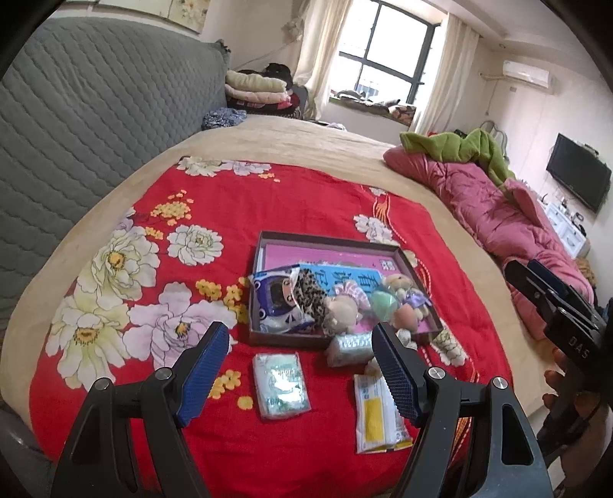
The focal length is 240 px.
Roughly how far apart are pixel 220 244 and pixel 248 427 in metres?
0.309

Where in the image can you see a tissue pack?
(282, 385)

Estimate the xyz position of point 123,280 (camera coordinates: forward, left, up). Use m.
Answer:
(0.297, 0.284, -0.028)

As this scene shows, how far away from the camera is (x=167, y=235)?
0.393 m

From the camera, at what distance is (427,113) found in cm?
225.6

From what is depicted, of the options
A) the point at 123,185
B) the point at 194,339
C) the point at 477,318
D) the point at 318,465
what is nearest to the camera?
the point at 318,465

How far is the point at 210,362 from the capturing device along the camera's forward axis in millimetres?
93

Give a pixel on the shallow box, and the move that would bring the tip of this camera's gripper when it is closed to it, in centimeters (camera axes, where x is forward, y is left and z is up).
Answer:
(330, 241), offset (34.1, -5.5, 7.7)

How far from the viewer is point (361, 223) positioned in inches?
22.80

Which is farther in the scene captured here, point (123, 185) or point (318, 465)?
point (123, 185)

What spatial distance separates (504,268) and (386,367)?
846mm

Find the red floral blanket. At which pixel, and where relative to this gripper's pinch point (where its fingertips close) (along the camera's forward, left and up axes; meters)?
(307,199), offset (0.471, -0.012, 0.200)

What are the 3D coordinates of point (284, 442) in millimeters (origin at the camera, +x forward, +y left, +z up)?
(206, 20, -198)

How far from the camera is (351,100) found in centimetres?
234.0

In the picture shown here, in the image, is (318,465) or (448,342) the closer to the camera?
(318,465)

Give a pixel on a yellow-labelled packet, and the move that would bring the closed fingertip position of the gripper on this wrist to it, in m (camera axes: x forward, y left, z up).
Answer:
(377, 416), offset (0.103, -0.092, -0.152)

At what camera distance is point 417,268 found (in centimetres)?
49.0

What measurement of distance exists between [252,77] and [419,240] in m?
1.739

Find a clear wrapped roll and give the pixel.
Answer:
[351, 347]

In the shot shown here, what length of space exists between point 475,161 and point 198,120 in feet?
4.814

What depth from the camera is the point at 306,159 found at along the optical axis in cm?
88.4

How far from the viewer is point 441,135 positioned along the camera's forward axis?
0.908 metres

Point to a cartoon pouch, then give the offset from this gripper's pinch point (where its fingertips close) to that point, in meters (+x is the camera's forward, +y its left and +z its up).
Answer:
[278,303], offset (0.163, 0.030, -0.016)
